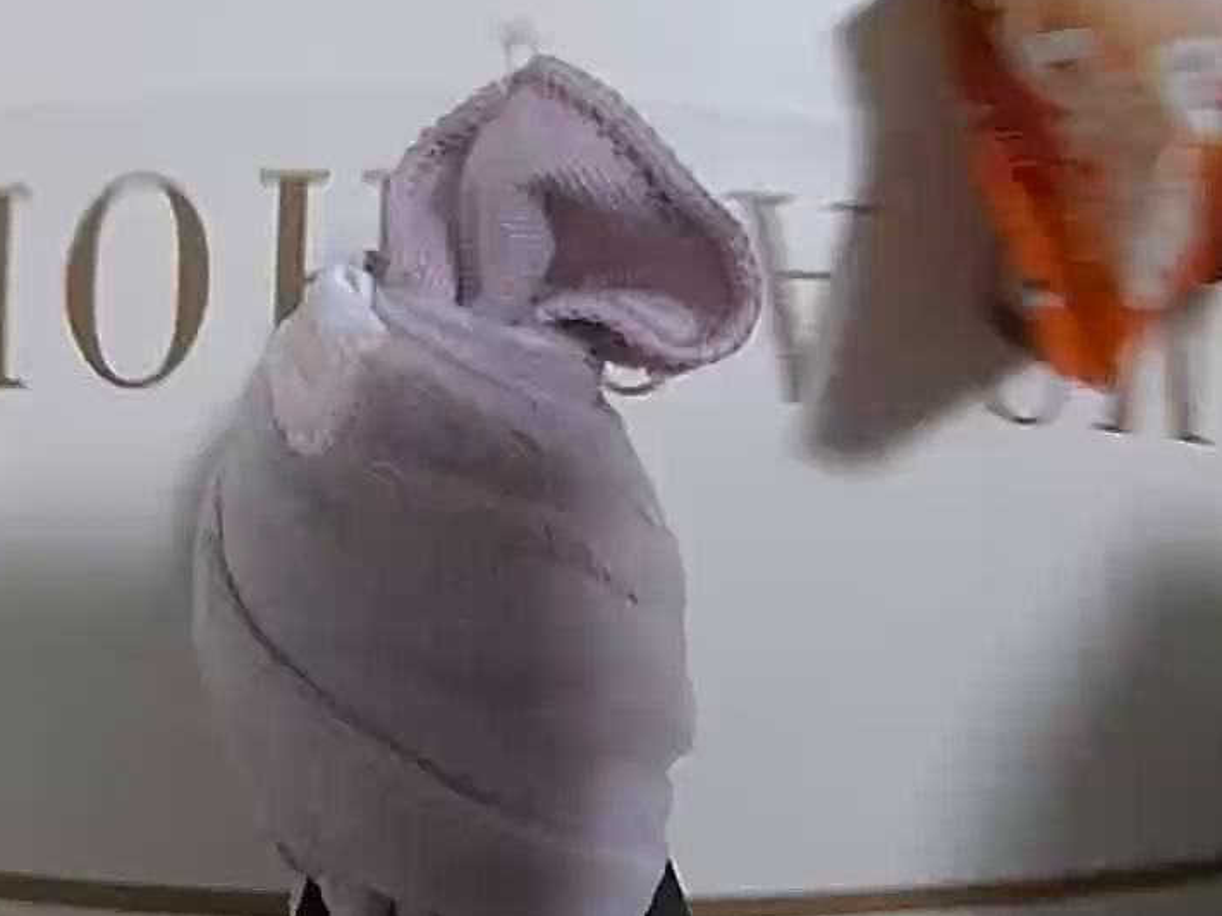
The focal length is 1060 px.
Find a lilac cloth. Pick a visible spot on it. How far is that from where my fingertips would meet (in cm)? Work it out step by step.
Where the fingertips would meet: at (480, 885), depth ≈ 13.1 cm
Lilac cloth: at (439, 567), depth ≈ 9.3 cm
Forward = object depth - fingertip depth = 9.3 - 13.1 = -3.8 cm
Right of the fingertips ≈ -0.4 cm
Down from the fingertips ≈ -3.8 cm
Straight-line distance = √(forward² + right² + down²) = √((-3.8)² + (-0.4)² + (-3.8)²) = 5.4 cm
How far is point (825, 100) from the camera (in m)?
0.110
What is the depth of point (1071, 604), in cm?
12.3
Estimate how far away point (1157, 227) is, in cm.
9.0
